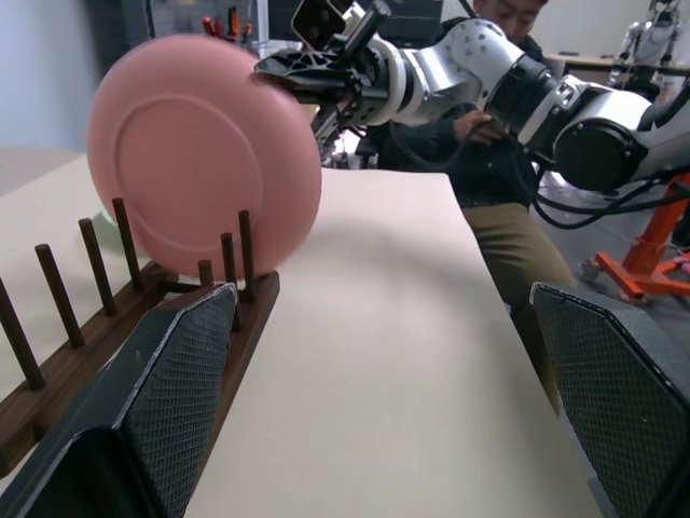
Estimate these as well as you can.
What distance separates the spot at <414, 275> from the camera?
~42.4 centimeters
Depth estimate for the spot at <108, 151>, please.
~30.7 centimeters
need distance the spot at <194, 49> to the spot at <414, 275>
~27.0 centimeters
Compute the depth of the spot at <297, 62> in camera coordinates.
~30.5 centimeters
